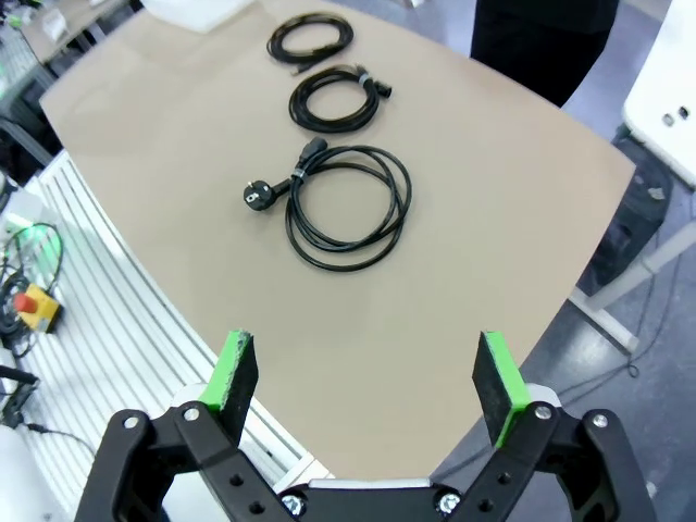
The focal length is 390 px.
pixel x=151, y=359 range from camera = 610 mm
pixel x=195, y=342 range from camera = 610 mm
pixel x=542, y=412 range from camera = 91 mm
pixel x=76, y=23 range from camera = 1250 mm
